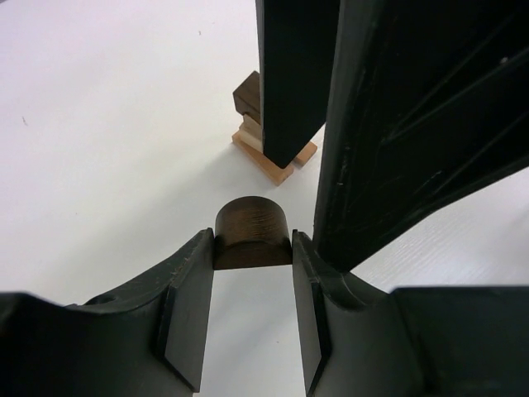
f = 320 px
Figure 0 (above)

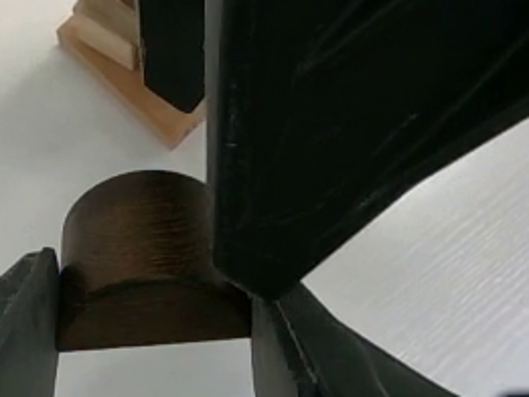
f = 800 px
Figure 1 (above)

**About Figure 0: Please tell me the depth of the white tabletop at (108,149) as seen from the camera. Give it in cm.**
About 36.7 cm

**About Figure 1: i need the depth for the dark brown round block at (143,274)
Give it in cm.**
About 12.9 cm

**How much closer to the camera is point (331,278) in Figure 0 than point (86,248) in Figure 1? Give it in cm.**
4.8 cm

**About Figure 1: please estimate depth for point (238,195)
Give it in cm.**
About 10.2 cm

